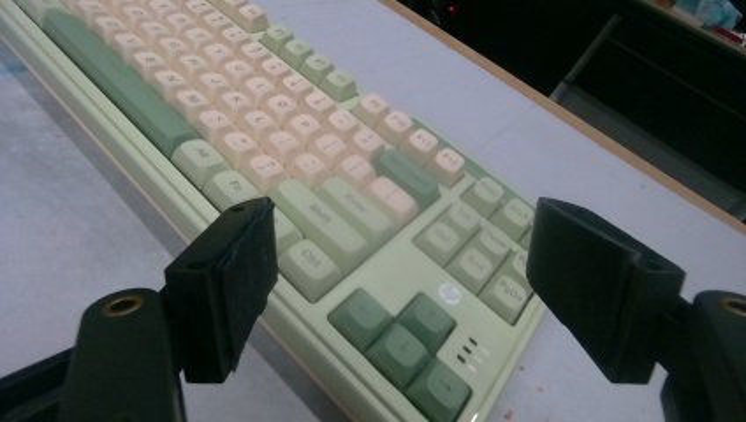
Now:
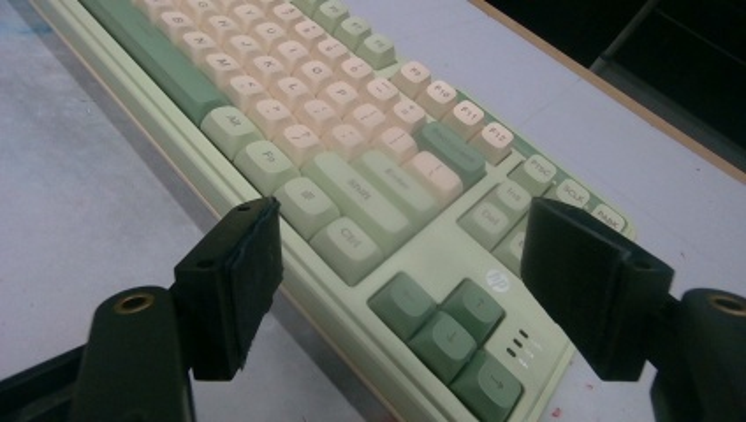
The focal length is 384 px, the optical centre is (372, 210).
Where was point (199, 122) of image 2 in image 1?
[170, 154]
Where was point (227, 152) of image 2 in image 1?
[197, 182]
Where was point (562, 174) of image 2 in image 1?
[509, 194]
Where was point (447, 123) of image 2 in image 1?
[404, 150]
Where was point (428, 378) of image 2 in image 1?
[383, 385]
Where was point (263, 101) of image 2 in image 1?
[230, 134]
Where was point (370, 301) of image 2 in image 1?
[330, 316]
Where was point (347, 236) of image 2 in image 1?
[308, 257]
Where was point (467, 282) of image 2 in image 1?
[421, 295]
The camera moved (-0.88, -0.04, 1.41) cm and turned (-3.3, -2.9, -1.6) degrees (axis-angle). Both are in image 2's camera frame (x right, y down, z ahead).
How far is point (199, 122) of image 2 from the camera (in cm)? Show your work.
Same point in image 1: (170, 154)
Lens distortion: small
With the camera's turn undone = (170, 154) rotated by (3.3, 2.9, 1.6) degrees = (194, 128)
Parallax in y = 128 - 122 = 6 px, too small to triangulate
Depth by eye ~ 16.0 cm
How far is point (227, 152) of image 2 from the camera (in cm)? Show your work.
Same point in image 1: (197, 182)
Lens distortion: small
With the camera's turn undone = (197, 182) rotated by (3.3, 2.9, 1.6) degrees = (220, 156)
Parallax in x = 220 - 227 = -7 px, too small to triangulate
Depth by eye ~ 15.4 cm
